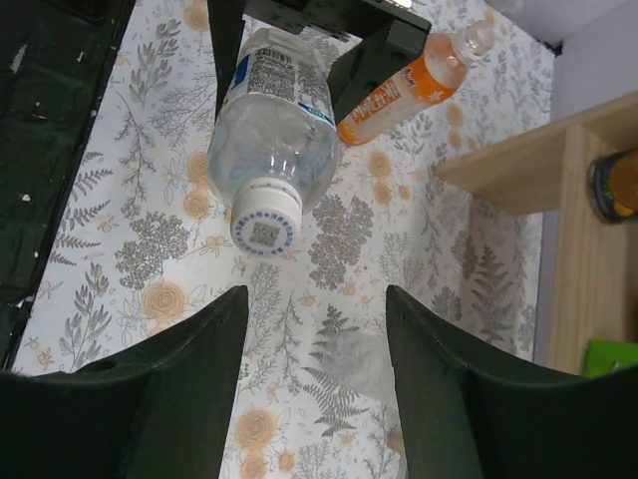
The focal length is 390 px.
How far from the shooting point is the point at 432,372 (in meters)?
0.086

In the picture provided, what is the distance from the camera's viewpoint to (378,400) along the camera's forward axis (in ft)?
1.662

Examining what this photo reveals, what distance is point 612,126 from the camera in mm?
390

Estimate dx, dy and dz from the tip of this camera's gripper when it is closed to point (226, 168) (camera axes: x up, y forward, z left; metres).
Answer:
(0.055, 0.037, 0.043)

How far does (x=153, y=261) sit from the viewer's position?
1.299 ft

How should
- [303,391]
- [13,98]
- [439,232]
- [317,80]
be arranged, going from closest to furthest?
1. [317,80]
2. [13,98]
3. [303,391]
4. [439,232]

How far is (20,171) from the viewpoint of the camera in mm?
353

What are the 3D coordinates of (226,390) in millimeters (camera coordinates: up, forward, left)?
(-43, 115, 27)

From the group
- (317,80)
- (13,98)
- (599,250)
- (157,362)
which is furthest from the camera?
(599,250)

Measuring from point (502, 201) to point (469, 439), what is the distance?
621mm

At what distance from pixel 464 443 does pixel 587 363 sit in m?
0.375

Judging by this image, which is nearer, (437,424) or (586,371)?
(437,424)

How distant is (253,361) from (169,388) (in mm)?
378

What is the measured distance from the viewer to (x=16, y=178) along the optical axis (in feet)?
1.152

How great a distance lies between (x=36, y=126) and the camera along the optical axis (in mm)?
362

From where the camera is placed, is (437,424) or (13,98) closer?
(437,424)

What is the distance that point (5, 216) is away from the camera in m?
0.346

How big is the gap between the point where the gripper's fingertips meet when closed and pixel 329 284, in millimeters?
340

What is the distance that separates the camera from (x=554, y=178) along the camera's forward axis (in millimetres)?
506

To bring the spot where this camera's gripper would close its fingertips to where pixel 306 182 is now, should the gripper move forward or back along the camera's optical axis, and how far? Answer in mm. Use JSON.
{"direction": "forward", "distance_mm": 39}

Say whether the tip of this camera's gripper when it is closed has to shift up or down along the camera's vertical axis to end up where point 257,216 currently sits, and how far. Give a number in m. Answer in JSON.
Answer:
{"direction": "up", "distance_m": 0.030}

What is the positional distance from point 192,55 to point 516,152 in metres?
0.396

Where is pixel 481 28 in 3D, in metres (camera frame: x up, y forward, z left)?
(0.183, 0.329, -0.138)

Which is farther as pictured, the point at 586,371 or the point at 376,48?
the point at 586,371

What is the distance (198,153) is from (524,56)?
2.132 ft

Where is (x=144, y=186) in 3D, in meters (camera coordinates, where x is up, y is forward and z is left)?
(0.059, 0.398, 0.179)

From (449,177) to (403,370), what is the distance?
0.517m
